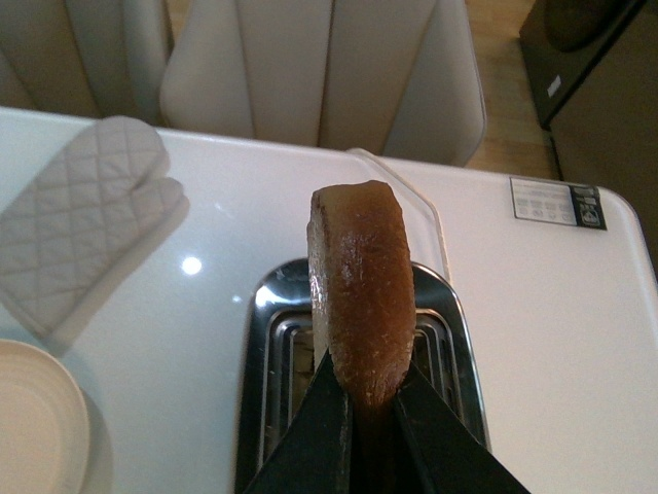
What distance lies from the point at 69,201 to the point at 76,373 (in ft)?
0.655

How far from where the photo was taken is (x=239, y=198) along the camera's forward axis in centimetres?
54.1

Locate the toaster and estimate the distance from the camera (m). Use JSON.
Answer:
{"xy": [268, 341], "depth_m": 0.265}

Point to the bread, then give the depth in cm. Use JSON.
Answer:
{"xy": [359, 289], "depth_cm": 8.3}

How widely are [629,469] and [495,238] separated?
292 millimetres

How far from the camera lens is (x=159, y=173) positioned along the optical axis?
0.527 metres

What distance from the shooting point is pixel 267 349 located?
26.2cm

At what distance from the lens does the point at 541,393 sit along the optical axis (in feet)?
1.515

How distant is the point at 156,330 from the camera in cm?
44.8

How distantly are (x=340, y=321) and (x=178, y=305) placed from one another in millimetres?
423

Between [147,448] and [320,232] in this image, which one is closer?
[320,232]

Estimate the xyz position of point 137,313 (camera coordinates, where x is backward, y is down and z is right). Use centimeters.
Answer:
(-45.5, 6.9, -21.4)

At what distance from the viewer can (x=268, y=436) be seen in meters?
0.239

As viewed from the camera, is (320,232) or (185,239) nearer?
(320,232)

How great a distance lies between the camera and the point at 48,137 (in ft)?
1.818

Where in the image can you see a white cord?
(438, 228)

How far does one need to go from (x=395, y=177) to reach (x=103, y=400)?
442 millimetres

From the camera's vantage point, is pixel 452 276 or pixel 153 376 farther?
pixel 452 276

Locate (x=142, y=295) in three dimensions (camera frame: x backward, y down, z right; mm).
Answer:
(-465, 50, -213)

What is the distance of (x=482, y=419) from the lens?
0.831 ft
